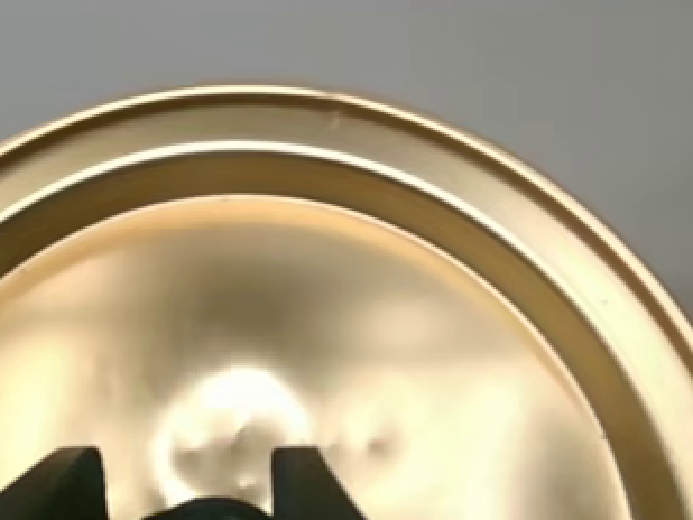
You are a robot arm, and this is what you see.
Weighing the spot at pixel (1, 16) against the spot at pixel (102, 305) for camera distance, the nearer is the spot at pixel (102, 305).
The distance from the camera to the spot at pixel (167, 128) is 16.1 cm.
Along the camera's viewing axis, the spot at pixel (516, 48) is 39.2 cm out.
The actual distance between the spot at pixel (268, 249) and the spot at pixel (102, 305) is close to 3.3 cm.
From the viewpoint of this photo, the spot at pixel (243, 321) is 15.8 cm away.
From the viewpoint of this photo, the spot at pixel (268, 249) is 16.1 cm away.
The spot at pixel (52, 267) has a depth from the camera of 16.2 cm.
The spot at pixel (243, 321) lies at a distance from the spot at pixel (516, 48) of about 27.3 cm.
